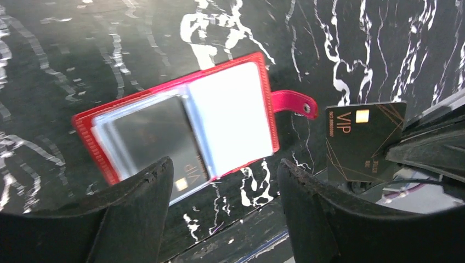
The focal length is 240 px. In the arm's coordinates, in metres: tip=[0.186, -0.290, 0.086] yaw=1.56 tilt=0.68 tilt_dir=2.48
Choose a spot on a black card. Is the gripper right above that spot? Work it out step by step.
Black card: at (154, 131)
Where the gripper would land: (195, 134)
Gap right in the picture: about -0.033 m
Gap up in the picture: about 0.008 m
Picture right, in the arm's axes = (cos(yaw), sin(yaw)) = (cos(1.56), sin(1.56)) = (0.011, 1.000)
Picture up, in the arm's axes = (-sin(yaw), cos(yaw)) = (-1.000, 0.011)
Move = gap right * picture right + gap up * picture up = -0.033 * (0.011, 1.000) + 0.008 * (-1.000, 0.011) = (-0.008, -0.033) m
New position = tip + move = (0.186, -0.290) + (-0.008, -0.033) = (0.178, -0.323) m
Distance to move = sqrt((-0.008)^2 + (-0.033)^2) = 0.034 m
Lined up (within 0.02 m)? 0.034 >= 0.02, so no
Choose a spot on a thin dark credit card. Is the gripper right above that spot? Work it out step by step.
Thin dark credit card: at (363, 125)
Where the gripper would land: (195, 134)
Gap right in the picture: about 0.114 m
Gap up in the picture: about 0.011 m
Picture right, in the arm's axes = (cos(yaw), sin(yaw)) = (cos(1.56), sin(1.56)) = (0.011, 1.000)
Picture up, in the arm's axes = (-sin(yaw), cos(yaw)) = (-1.000, 0.011)
Move = gap right * picture right + gap up * picture up = 0.114 * (0.011, 1.000) + 0.011 * (-1.000, 0.011) = (-0.010, 0.114) m
New position = tip + move = (0.186, -0.290) + (-0.010, 0.114) = (0.176, -0.176) m
Distance to move = sqrt((-0.010)^2 + 0.114^2) = 0.114 m
Lined up (within 0.02 m)? 0.114 >= 0.02, so no
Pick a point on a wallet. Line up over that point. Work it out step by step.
Wallet: at (197, 120)
Where the gripper would land: (195, 134)
Gap right in the picture: about 0.003 m
Gap up in the picture: about 0.012 m
Picture right, in the arm's axes = (cos(yaw), sin(yaw)) = (cos(1.56), sin(1.56)) = (0.011, 1.000)
Picture up, in the arm's axes = (-sin(yaw), cos(yaw)) = (-1.000, 0.011)
Move = gap right * picture right + gap up * picture up = 0.003 * (0.011, 1.000) + 0.012 * (-1.000, 0.011) = (-0.012, 0.003) m
New position = tip + move = (0.186, -0.290) + (-0.012, 0.003) = (0.174, -0.287) m
Distance to move = sqrt((-0.012)^2 + 0.003^2) = 0.012 m
Lined up before the move (within 0.02 m)? 0.012 < 0.02, so yes
